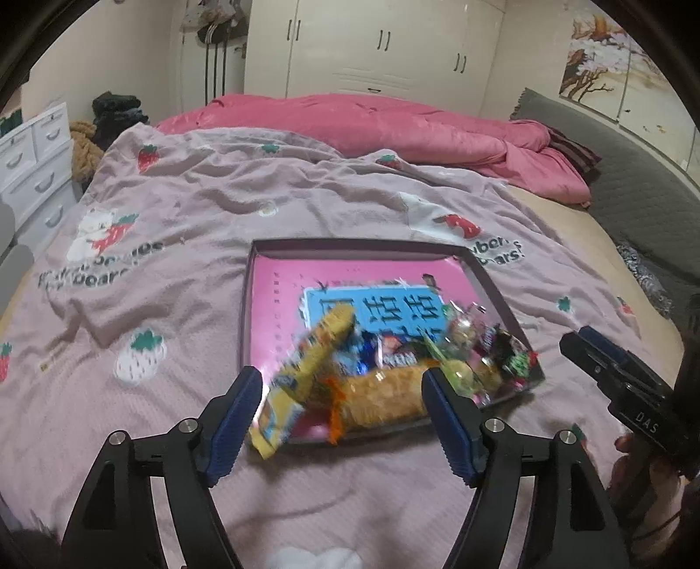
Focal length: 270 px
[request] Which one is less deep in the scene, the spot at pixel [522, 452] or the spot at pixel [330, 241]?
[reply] The spot at pixel [522, 452].
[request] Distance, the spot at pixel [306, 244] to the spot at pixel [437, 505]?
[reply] 0.309m.
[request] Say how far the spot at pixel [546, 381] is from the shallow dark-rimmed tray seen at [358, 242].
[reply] 0.296m.
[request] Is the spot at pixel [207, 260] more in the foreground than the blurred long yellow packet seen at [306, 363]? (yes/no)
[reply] No.
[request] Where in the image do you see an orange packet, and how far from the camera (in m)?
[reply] [385, 398], 0.180m
